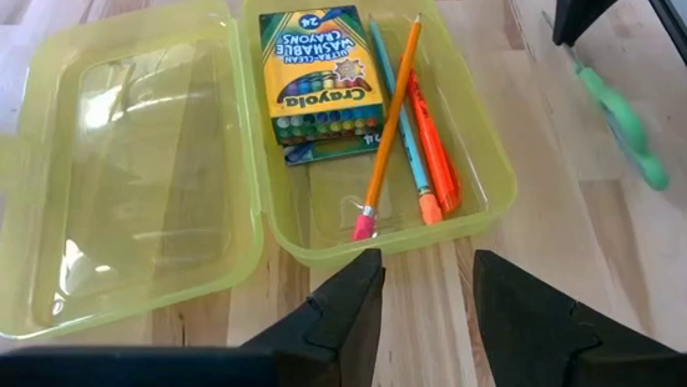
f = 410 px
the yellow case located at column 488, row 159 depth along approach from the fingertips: 16.1 centimeters.
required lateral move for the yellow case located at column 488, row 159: Right.
